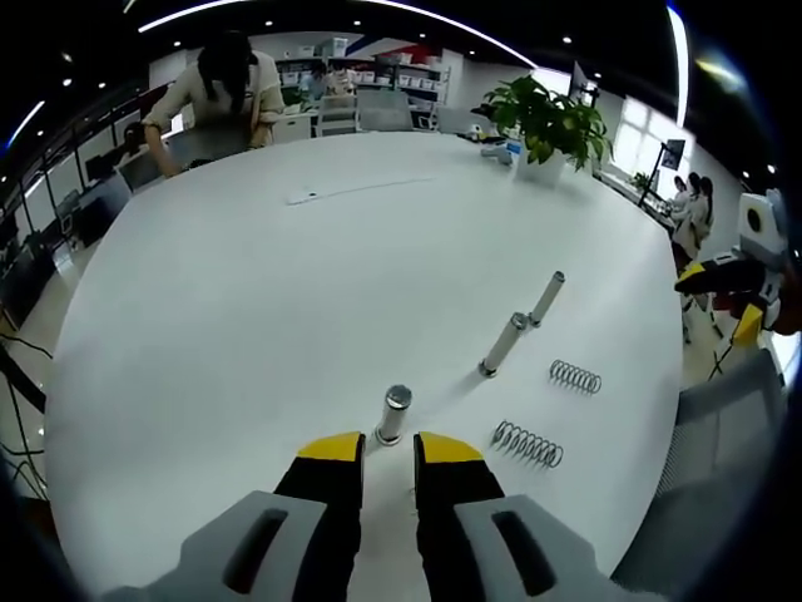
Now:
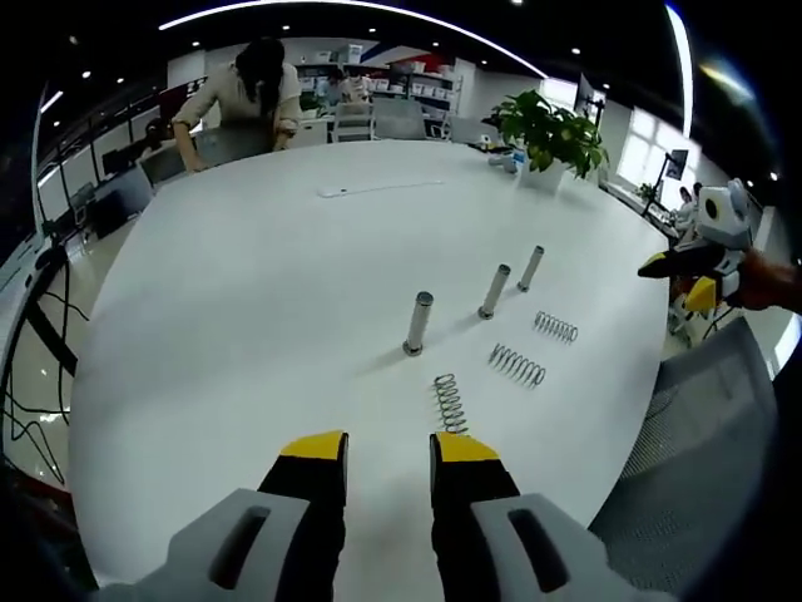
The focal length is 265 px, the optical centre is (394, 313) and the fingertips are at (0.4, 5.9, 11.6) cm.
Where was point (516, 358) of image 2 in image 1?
[529, 436]
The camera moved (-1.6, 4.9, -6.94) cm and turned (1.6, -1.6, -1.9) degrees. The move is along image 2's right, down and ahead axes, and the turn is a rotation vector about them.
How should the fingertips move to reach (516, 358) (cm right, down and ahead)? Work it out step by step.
In image 1: (529, 436)
Lens distortion: too large to triangulate
Estimated depth: about 21.5 cm
Right of the camera: about 10.9 cm
Down from the camera: about 4.0 cm
Offset = (right, down, depth) - fingertips = (10.9, 4.0, 21.5) - (0.4, 5.9, 11.6) = (10.5, -1.9, 9.9) cm
Would closing now pinch that exact spot? no
